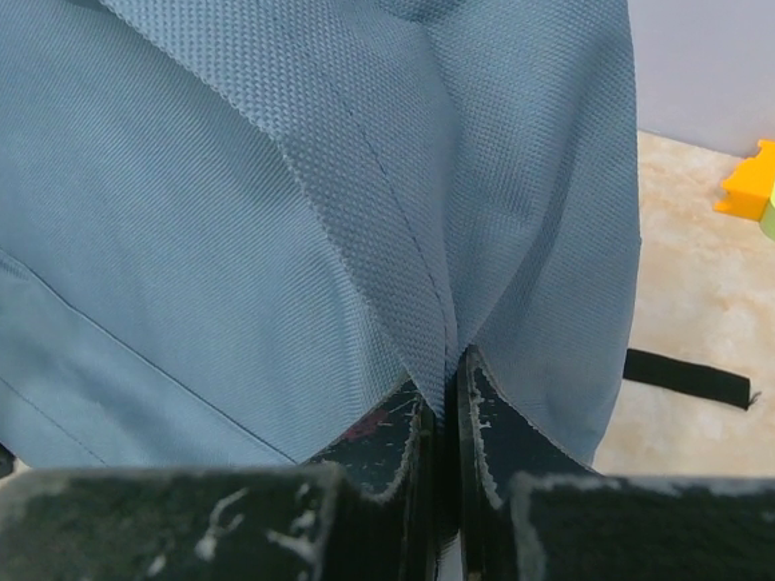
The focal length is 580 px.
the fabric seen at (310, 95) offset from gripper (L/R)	2 centimeters to the left
